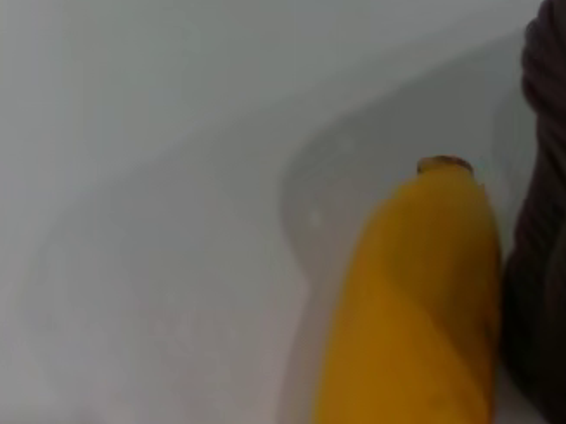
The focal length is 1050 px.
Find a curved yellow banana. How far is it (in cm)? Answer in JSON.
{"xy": [409, 340], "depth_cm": 23.6}
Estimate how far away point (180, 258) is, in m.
0.282
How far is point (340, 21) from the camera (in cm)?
34.6
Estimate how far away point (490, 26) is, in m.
0.354
